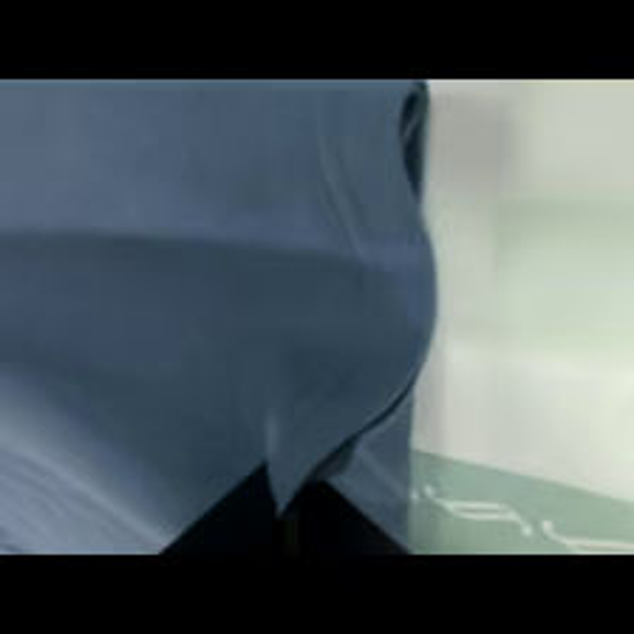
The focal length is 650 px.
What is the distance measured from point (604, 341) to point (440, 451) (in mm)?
66

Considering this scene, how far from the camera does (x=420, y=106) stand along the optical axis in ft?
0.494

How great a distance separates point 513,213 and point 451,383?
56 millimetres

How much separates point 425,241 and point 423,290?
15mm

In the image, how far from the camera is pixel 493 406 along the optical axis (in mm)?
186

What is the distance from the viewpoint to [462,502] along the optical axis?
0.703ft

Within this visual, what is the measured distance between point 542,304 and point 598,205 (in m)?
0.028

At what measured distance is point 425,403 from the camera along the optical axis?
7.84 inches

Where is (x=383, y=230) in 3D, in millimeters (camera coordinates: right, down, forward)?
(29, -33, 174)

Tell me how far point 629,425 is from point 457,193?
75mm

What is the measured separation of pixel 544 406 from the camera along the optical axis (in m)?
0.177

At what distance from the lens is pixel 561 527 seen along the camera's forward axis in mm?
198

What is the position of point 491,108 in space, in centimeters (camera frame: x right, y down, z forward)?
(4.7, -5.3, 14.3)

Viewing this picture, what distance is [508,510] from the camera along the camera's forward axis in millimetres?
206

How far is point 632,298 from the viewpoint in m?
0.149

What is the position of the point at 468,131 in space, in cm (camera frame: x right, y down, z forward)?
(4.4, -5.0, 14.8)

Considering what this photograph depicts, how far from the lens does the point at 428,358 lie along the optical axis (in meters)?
0.189
